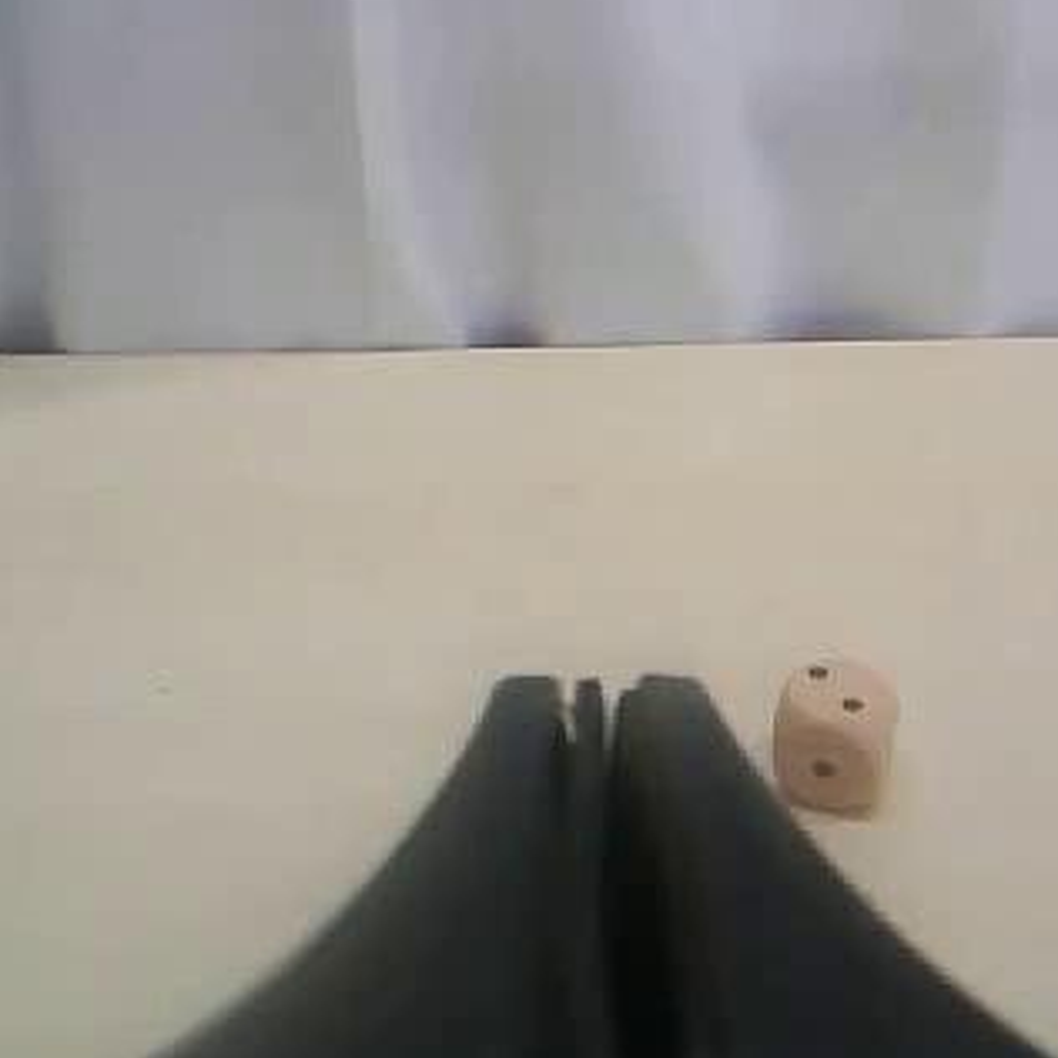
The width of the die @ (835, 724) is 0.03 metres.
